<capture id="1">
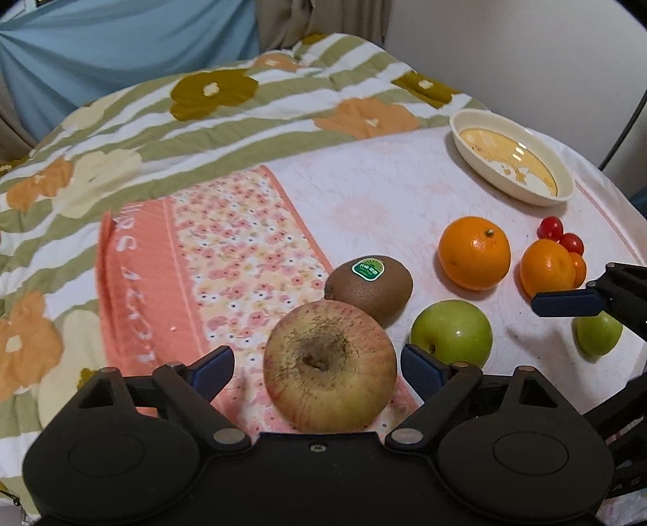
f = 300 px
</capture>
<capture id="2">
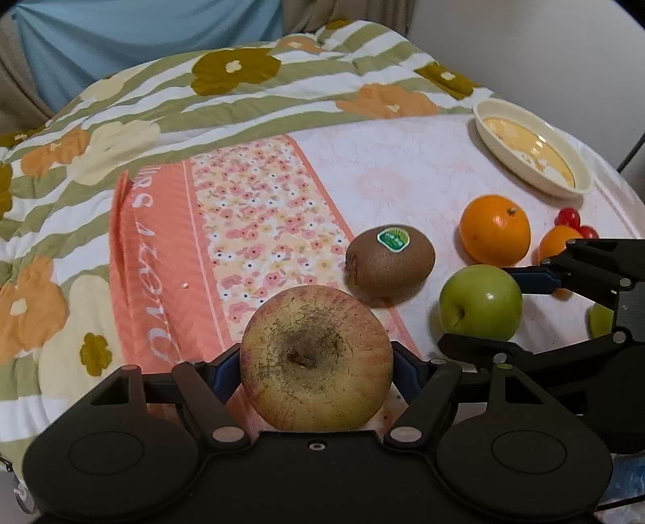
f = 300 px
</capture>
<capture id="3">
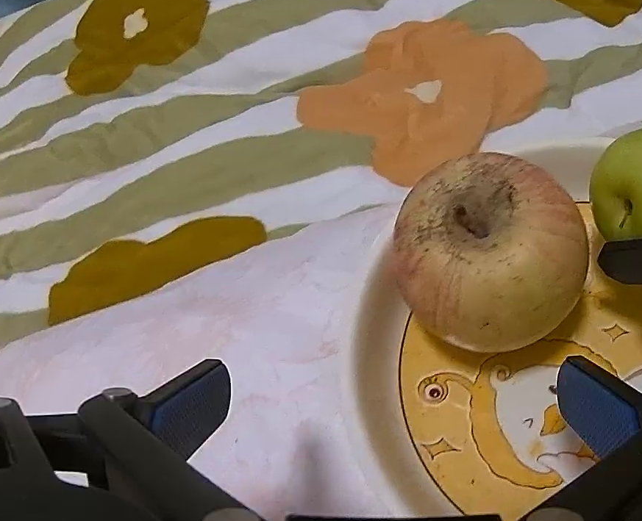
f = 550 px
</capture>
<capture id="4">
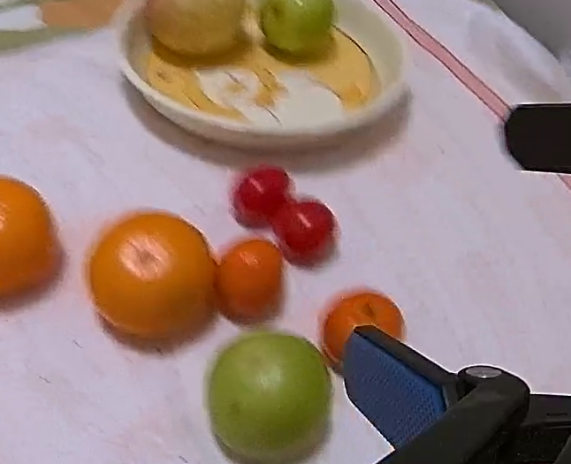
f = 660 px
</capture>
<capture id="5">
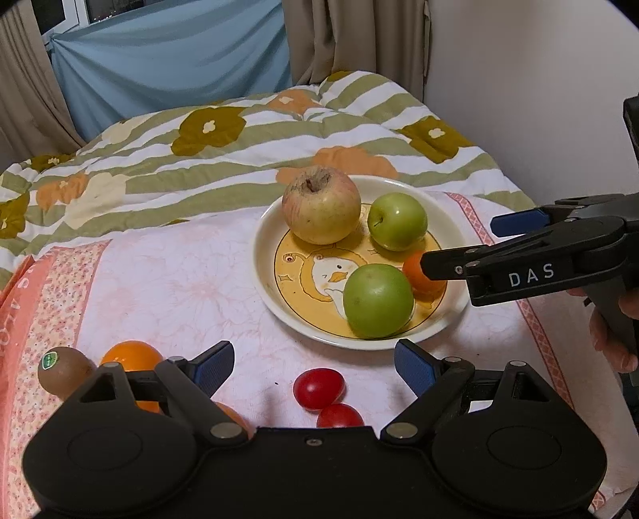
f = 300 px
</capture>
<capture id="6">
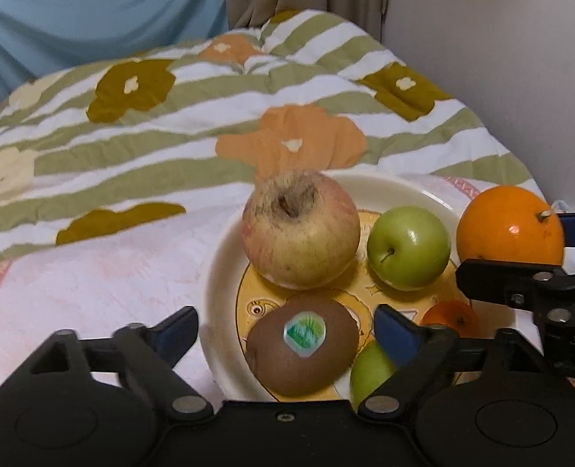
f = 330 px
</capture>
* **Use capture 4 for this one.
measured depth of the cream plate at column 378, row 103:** 38.7 cm
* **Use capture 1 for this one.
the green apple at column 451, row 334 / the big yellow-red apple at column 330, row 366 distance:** 7.5 cm
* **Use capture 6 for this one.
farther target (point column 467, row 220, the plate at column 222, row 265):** the plate at column 222, row 265
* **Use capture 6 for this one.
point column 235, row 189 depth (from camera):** 52.9 cm
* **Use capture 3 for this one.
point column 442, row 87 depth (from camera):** 57.0 cm
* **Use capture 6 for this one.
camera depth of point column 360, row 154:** 58.2 cm
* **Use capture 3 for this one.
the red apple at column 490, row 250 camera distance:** 17.0 cm
